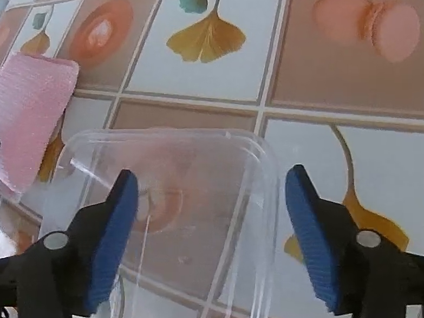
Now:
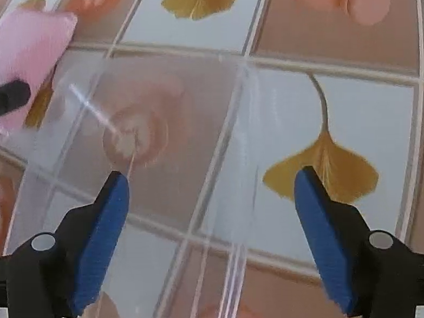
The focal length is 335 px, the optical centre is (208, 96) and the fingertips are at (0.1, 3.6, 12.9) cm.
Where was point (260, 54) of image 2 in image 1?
[277, 104]
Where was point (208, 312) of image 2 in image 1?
out of view
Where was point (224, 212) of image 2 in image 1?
[243, 281]
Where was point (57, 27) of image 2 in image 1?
[59, 75]
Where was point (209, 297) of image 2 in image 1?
out of view
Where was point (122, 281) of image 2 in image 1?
out of view
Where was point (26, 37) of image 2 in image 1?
[30, 85]
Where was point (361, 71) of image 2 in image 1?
[391, 119]
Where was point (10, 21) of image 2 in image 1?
[12, 65]
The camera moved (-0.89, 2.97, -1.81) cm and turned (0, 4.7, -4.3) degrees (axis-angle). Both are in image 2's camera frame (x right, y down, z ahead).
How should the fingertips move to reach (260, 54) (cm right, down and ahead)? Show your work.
In image 1: (277, 104)
Lens distortion: small
Without the rotation = (277, 104) rotated by (0, -4.7, 4.3) degrees = (248, 108)
Shift in y = 108 - 54 = 54 px
Pixels from centre = 108 - 96 = 12 px
Depth = (focal length * move down - pixels from centre * move ahead) / shift = (335 * 2.97 - 12 * (-1.81)) / 54 = (994.95 - (-21.72)) / 54 = 1016.67 / 54 = 18.8 cm
Right of the camera = (x - centre x) * depth / focal length = (260 - 208) * 18.8 / 335 = 2.9 cm
Down from the camera = (y - centre y) * depth / focal length = (54 - 96) * 18.8 / 335 = -2.4 cm
From the fingertips = (right, down, depth) - fingertips = (2.9, -2.4, 18.8) - (0.1, 3.6, 12.9) = (2.8, -6.0, 5.9) cm
Would closing now pinch that exact spot? no
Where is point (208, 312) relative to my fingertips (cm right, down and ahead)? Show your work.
In image 1: out of view, so can't triangulate
Estimated depth: about 13.2 cm
Right of the camera: about 0.0 cm
Down from the camera: about 10.1 cm
From the fingertips = (right, down, depth) - fingertips = (0.0, 10.1, 13.2) - (0.1, 3.6, 12.9) = (-0.1, 6.5, 0.3) cm
Would closing now pinch that exact spot? no
